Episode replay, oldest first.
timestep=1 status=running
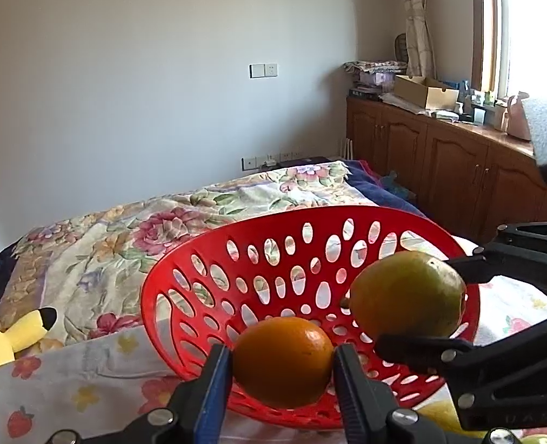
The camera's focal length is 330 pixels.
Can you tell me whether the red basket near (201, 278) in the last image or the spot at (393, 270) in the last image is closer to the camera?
The spot at (393, 270) in the last image.

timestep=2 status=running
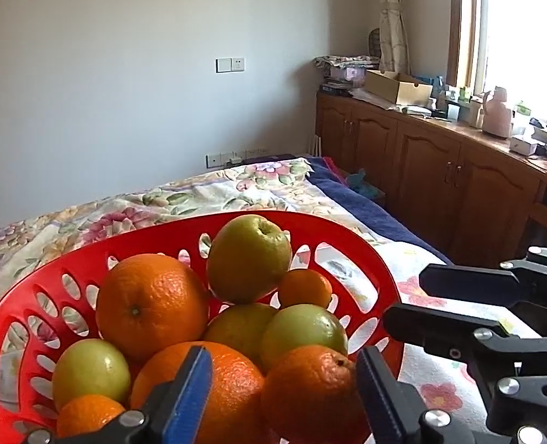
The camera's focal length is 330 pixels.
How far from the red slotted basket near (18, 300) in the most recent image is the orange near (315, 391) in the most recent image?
~19.2 centimeters.

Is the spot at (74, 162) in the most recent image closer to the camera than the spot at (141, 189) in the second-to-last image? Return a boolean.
True

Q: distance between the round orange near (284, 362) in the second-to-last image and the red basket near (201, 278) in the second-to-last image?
~18.7 centimeters.

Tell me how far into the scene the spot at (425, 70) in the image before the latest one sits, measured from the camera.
~172.6 centimeters.

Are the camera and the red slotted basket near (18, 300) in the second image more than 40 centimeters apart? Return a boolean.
False

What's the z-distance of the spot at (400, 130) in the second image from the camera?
~150.1 centimeters.

